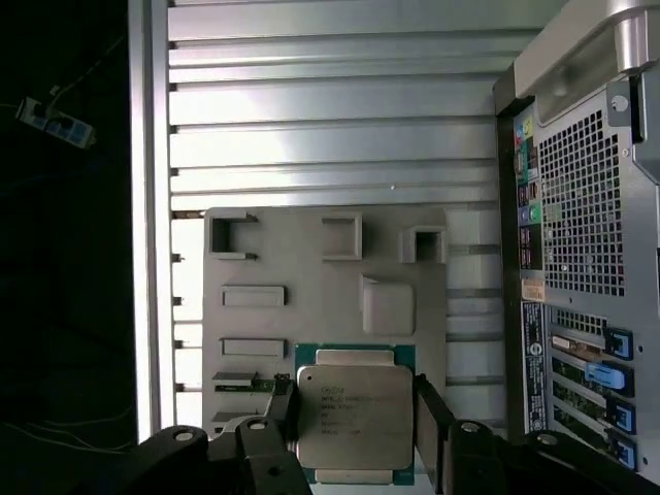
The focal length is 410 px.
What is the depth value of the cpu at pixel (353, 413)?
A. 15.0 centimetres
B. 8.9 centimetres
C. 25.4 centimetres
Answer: A.
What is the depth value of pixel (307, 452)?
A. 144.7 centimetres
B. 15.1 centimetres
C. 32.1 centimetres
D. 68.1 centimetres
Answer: B.
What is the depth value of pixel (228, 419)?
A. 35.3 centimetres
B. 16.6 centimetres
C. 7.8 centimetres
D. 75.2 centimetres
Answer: A.
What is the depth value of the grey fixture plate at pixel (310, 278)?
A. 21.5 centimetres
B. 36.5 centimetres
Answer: B.
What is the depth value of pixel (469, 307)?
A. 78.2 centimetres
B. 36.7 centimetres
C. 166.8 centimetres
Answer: B.
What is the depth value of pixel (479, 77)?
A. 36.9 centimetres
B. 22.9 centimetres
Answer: A.
